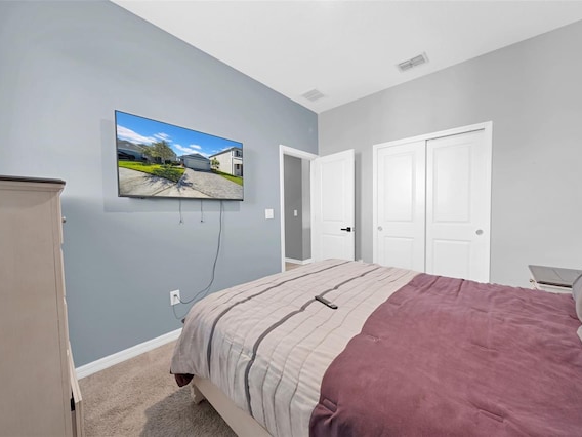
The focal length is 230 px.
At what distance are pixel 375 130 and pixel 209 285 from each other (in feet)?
9.66

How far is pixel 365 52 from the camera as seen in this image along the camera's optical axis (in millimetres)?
2332

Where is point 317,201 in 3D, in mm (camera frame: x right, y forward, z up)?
(448, 3753, 282)

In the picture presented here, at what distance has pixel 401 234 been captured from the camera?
297 cm

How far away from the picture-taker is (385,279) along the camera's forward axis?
1541 mm

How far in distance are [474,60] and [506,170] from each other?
1.27 m

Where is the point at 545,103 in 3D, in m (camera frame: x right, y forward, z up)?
(2.43, 2.05, 1.10)

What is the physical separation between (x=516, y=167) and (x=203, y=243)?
3303 mm

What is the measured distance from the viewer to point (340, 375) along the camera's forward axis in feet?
2.24

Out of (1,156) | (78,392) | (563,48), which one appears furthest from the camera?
(563,48)

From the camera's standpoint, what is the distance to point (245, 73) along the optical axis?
8.84 ft

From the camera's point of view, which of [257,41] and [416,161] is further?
[416,161]

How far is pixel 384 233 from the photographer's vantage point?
10.2 ft

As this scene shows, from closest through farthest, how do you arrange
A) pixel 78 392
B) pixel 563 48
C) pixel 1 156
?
pixel 78 392 → pixel 1 156 → pixel 563 48

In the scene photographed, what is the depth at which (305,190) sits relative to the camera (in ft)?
16.0

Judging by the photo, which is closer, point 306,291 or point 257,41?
point 306,291

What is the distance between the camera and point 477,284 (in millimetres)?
1389

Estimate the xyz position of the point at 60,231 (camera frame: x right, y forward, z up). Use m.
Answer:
(-0.86, 0.88, -0.05)

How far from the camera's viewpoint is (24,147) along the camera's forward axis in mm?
1491

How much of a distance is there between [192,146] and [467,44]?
9.64 ft

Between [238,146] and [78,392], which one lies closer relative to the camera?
[78,392]

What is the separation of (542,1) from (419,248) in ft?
7.98

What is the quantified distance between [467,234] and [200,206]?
2.97 m
